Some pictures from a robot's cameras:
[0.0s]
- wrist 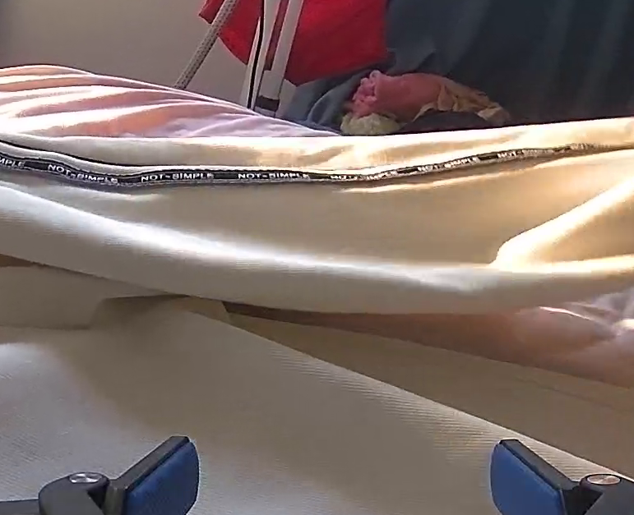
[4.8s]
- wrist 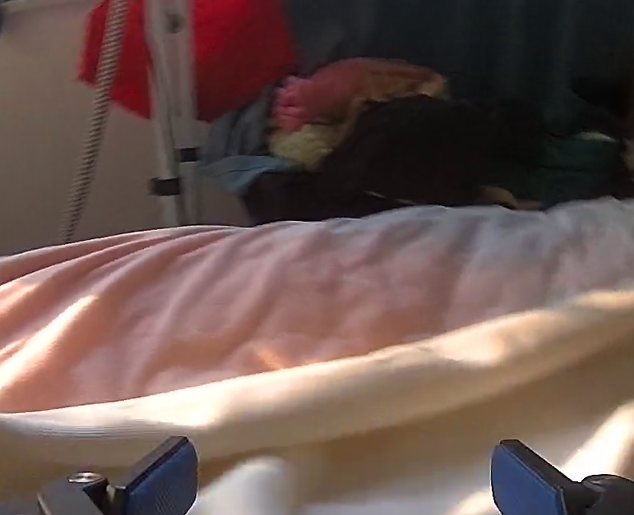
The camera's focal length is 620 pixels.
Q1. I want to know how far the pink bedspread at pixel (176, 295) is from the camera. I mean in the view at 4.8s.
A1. It's 36 centimeters away.

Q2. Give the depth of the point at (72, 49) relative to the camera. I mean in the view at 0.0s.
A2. Depth: 155 centimeters.

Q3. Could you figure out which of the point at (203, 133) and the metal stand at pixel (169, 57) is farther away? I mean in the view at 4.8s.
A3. The point at (203, 133) is deeper.

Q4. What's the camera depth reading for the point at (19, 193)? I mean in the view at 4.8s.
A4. Roughly 137 centimeters from the viewpoint.

